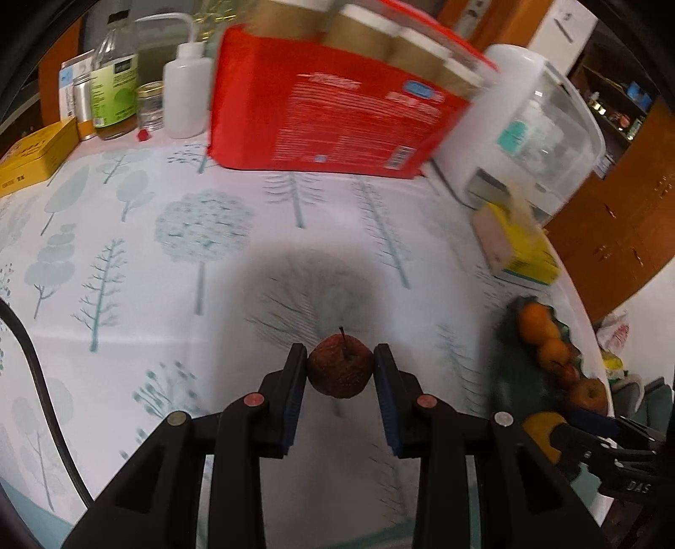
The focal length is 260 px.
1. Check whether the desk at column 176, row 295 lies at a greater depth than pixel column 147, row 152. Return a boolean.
False
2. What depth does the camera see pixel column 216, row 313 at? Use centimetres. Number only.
15.8
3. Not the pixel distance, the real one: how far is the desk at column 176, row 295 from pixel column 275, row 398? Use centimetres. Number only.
12.4
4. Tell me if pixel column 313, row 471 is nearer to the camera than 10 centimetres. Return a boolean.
False
